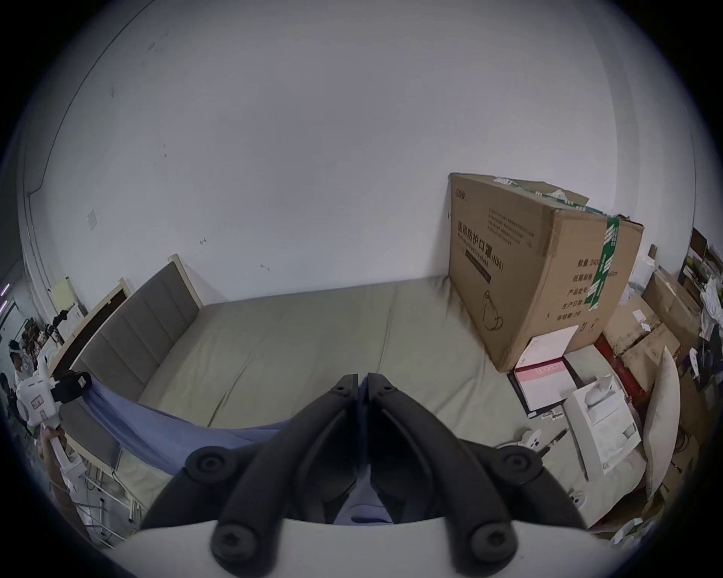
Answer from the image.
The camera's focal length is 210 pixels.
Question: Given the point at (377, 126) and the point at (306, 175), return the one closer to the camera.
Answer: The point at (377, 126) is in front.

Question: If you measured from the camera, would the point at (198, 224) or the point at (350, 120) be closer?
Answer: The point at (350, 120) is closest.

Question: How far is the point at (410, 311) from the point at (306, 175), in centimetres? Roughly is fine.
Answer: Straight line: 70 cm.

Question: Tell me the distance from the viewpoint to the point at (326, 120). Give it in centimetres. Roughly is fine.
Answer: Approximately 66 cm.

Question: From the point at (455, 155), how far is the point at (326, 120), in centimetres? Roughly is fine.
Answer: About 55 cm apart.

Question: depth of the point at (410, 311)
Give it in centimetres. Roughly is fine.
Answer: Somewhere near 83 cm.

